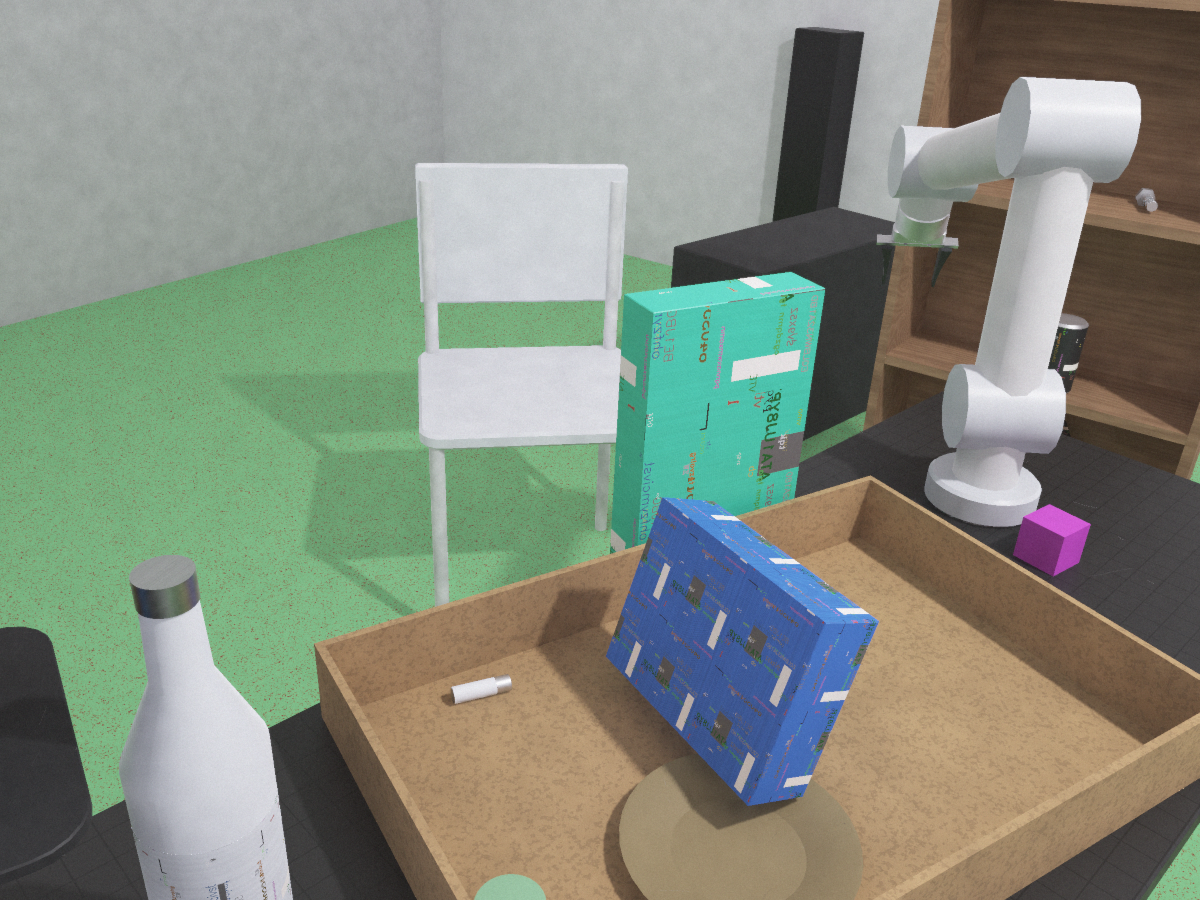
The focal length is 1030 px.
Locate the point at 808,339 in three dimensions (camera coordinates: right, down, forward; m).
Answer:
(0.197, -0.104, 0.972)

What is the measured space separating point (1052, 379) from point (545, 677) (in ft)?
2.114

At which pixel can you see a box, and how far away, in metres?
(712, 396), 0.946 metres

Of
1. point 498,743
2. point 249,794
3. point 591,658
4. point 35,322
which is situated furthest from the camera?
point 35,322

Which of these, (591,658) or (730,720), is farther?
(591,658)

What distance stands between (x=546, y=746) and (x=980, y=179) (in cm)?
84.0

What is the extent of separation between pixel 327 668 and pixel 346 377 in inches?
97.60

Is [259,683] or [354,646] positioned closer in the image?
[354,646]

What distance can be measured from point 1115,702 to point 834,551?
0.305 m

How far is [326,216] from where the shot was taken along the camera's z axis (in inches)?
172.63

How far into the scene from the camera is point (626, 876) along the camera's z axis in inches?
28.04

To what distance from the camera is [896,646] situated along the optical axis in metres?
0.952

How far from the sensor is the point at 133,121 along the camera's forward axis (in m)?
3.570

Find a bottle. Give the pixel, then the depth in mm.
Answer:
[197, 758], 519 mm

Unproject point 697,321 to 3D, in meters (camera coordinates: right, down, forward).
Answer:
(0.085, -0.112, 0.901)

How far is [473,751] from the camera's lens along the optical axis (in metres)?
0.812

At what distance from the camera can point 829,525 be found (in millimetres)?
1082

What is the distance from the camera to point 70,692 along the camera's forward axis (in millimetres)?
1873

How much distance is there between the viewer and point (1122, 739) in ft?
2.803
